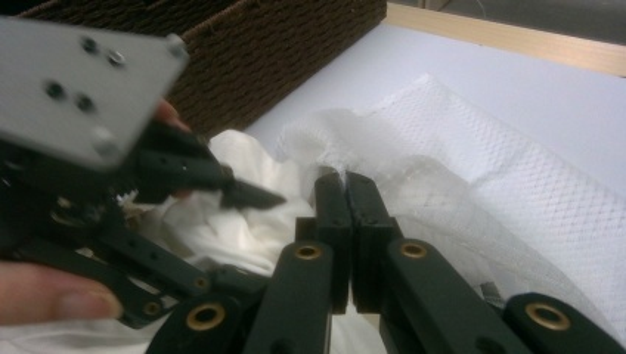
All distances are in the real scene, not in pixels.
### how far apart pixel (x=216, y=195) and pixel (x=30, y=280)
Estimated: 8.7 cm.

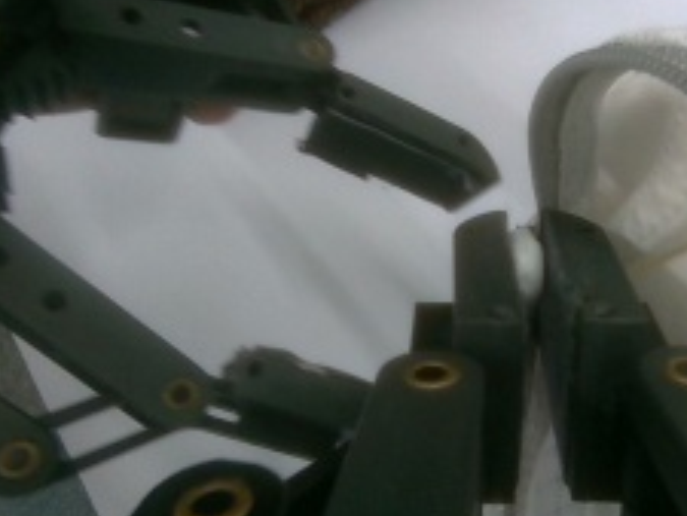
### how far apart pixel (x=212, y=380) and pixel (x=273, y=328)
Estimated: 9.3 cm.

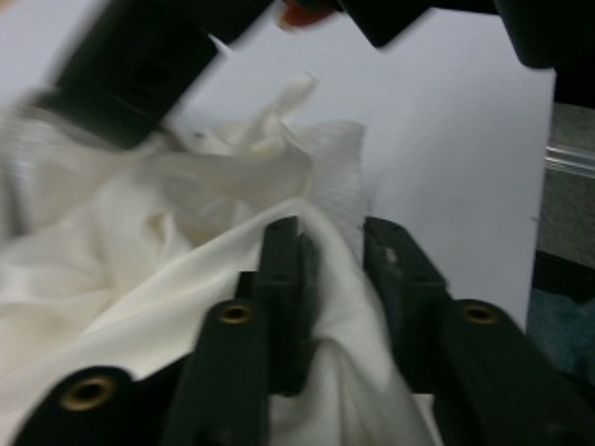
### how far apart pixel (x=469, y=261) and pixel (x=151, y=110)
Estimated: 18.6 cm.

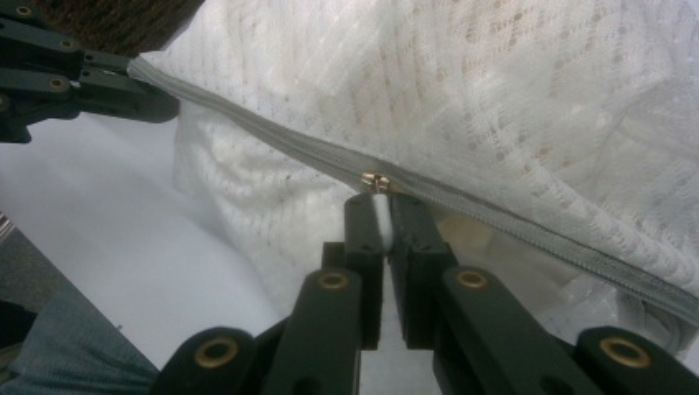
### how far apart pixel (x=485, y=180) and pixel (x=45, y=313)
Estimated: 40.1 cm.

